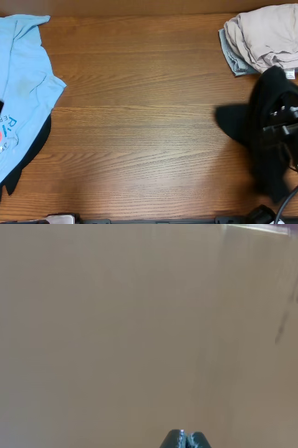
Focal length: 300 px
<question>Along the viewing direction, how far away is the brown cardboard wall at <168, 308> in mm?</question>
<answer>585 millimetres</answer>
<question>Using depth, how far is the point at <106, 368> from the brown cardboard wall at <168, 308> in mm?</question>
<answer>178 millimetres</answer>
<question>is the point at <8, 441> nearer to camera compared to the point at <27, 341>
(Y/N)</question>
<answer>N</answer>
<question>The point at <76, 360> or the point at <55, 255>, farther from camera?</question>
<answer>the point at <76, 360></answer>
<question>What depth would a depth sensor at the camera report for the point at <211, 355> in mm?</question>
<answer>651 millimetres</answer>
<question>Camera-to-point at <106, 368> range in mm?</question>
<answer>630 millimetres</answer>
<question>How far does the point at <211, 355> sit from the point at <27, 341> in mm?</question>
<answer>368 millimetres</answer>
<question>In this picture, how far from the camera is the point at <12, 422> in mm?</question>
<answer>661 millimetres</answer>
